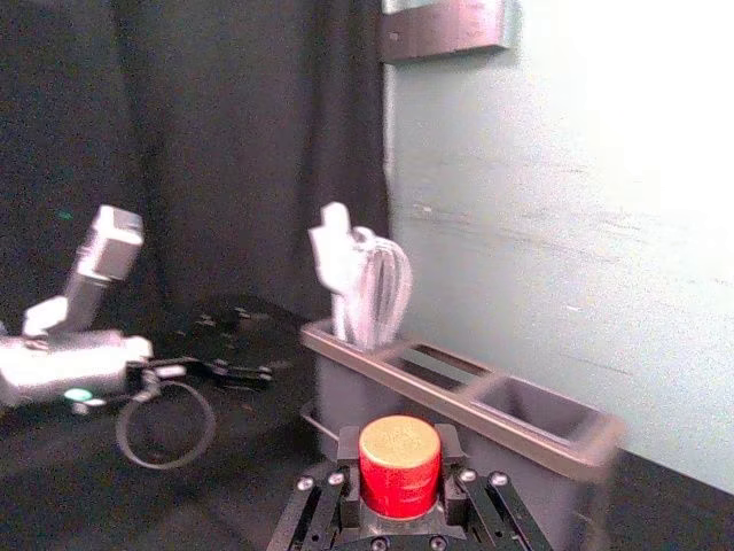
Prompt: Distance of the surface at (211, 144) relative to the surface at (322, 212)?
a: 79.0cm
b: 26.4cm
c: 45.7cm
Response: b: 26.4cm

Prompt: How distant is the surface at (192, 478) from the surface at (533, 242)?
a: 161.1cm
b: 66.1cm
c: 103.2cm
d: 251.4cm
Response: b: 66.1cm

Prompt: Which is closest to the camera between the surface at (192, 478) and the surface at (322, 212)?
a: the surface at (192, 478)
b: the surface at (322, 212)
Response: a: the surface at (192, 478)

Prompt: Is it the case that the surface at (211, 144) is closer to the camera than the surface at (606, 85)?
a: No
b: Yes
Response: a: No

